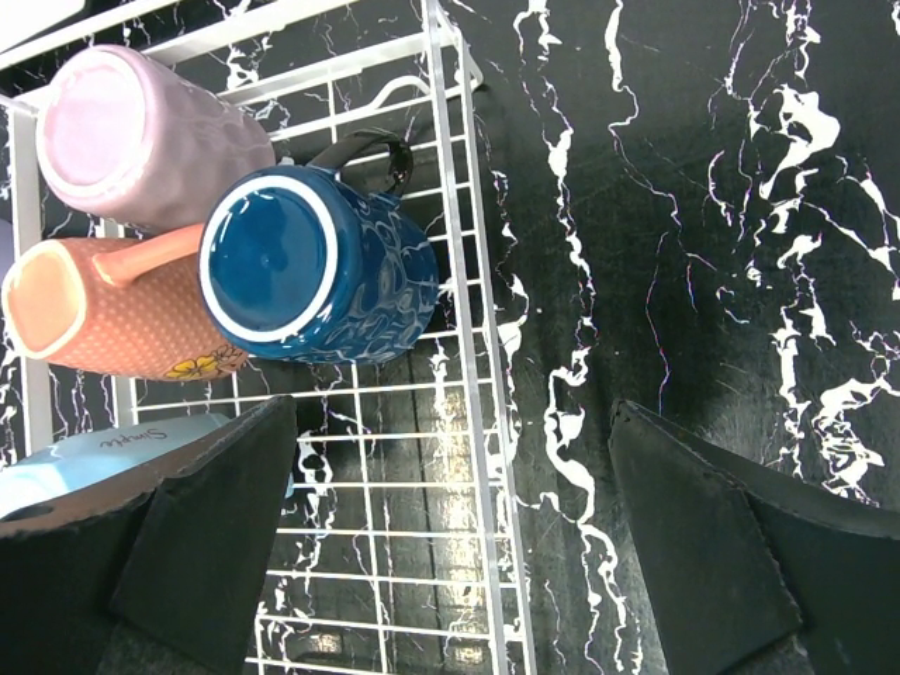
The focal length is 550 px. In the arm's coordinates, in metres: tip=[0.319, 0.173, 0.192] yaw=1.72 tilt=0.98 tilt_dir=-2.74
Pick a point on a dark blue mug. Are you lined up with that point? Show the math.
Dark blue mug: at (319, 274)
Where the gripper would land, going straight down: (563, 396)
Gap right in the image ≈ -0.073 m
Gap up in the image ≈ 0.051 m
Image right, in the arm's axes = (cos(yaw), sin(yaw)) = (cos(1.72), sin(1.72)) = (-0.149, 0.989)
Image up, in the arm's axes = (-sin(yaw), cos(yaw)) = (-0.989, -0.149)
Move = gap right × image right + gap up × image up = -0.073 × (-0.149, 0.989) + 0.051 × (-0.989, -0.149) = (-0.040, -0.080) m
Goal = tip + move = (0.319, 0.173) + (-0.040, -0.080) = (0.279, 0.093) m
Distance to move = √((-0.040)² + (-0.080)²) = 0.089 m
Lined up (within 0.02 m)? 0.089 ≥ 0.02, so no
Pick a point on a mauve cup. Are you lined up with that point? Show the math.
Mauve cup: at (138, 148)
Where the gripper would land, going straight down: (563, 396)
Gap right in the image ≈ -0.169 m
Gap up in the image ≈ 0.117 m
Image right, in the arm's axes = (cos(yaw), sin(yaw)) = (cos(1.72), sin(1.72)) = (-0.149, 0.989)
Image up, in the arm's axes = (-sin(yaw), cos(yaw)) = (-0.989, -0.149)
Move = gap right × image right + gap up × image up = -0.169 × (-0.149, 0.989) + 0.117 × (-0.989, -0.149) = (-0.091, -0.185) m
Goal = tip + move = (0.319, 0.173) + (-0.091, -0.185) = (0.228, -0.012) m
Distance to move = √((-0.091)² + (-0.185)²) = 0.206 m
Lined up (within 0.02 m)? 0.206 ≥ 0.02, so no
